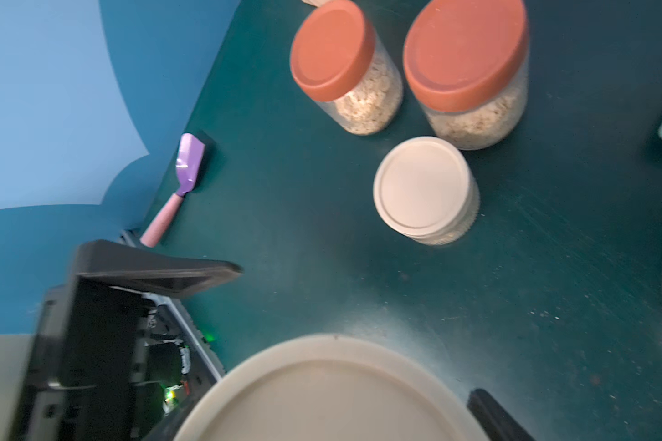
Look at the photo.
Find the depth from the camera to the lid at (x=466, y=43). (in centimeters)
Approximately 21.3 cm.
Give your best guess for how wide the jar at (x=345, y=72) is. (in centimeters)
Just about 8.0 cm.
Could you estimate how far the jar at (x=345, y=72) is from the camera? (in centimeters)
Around 26.8 cm.
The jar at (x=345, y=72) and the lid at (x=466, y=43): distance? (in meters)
That's roughly 0.098 m.
